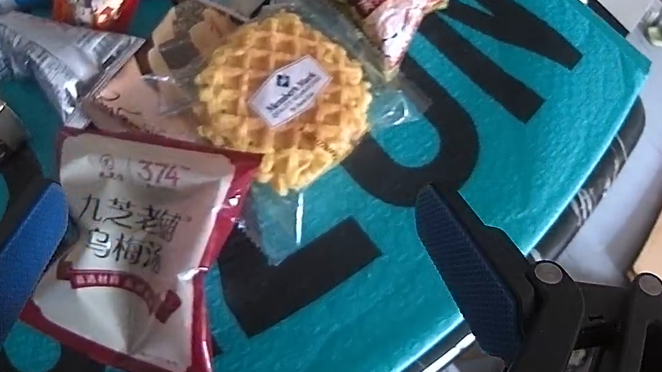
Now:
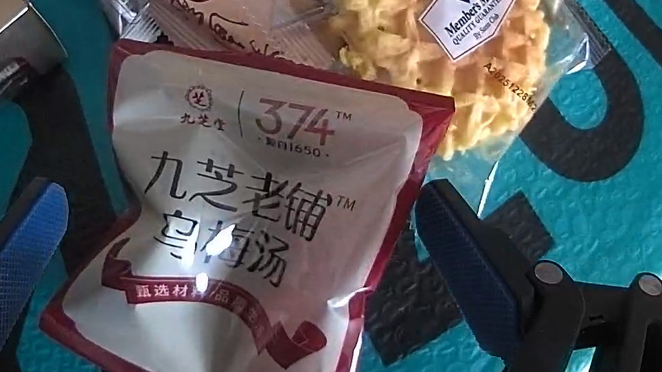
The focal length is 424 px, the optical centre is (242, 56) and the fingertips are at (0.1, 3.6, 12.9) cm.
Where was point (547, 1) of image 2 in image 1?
[370, 74]
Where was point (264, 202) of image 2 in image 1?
[149, 223]
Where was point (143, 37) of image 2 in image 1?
[78, 124]
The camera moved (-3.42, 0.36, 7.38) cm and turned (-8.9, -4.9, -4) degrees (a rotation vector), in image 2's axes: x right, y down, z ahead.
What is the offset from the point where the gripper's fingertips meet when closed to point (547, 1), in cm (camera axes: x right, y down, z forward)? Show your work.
In image 1: (370, 74)
Lens distortion: too large to triangulate
Depth by eye ≈ 13.7 cm
Right of the camera ≈ 12.3 cm
Down from the camera ≈ -2.2 cm
From the fingertips = (right, down, depth) - fingertips = (12.3, -2.2, 13.7) - (0.1, 3.6, 12.9) = (12.2, -5.8, 0.8) cm
Between the fingers? no
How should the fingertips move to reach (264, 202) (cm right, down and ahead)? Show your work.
In image 1: (149, 223)
Lens distortion: too large to triangulate
Depth by eye ≈ 10.3 cm
Right of the camera ≈ 0.6 cm
Down from the camera ≈ 3.7 cm
From the fingertips = (right, down, depth) - fingertips = (0.6, 3.7, 10.3) - (0.1, 3.6, 12.9) = (0.5, 0.1, -2.6) cm
Between the fingers? maybe
